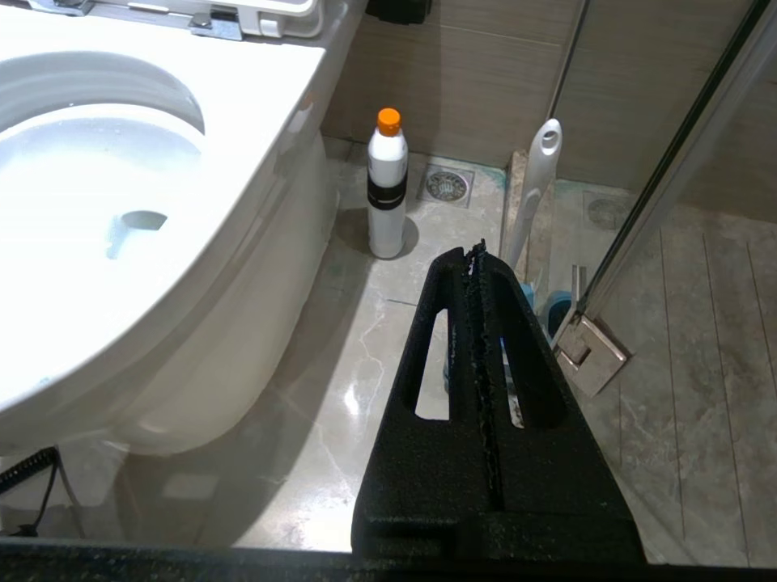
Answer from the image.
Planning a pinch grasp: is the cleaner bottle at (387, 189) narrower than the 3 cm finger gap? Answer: No
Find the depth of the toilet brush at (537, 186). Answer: It's 49 cm away.
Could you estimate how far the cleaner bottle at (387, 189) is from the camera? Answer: I'd say 79 cm.
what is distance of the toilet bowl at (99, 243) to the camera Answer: Estimated at 62 cm.
